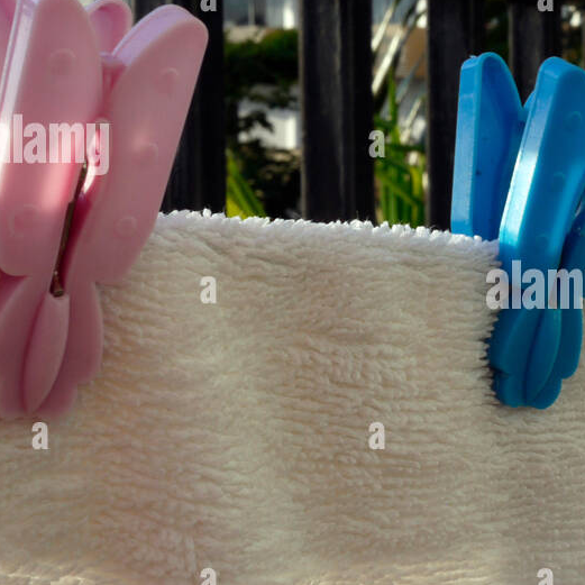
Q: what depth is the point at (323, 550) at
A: 42.9 centimetres
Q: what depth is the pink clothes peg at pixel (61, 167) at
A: 37.4 centimetres
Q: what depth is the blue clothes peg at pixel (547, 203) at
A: 42.9 centimetres
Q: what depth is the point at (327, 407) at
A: 42.7 centimetres
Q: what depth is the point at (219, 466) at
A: 41.2 centimetres
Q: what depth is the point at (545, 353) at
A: 43.7 centimetres
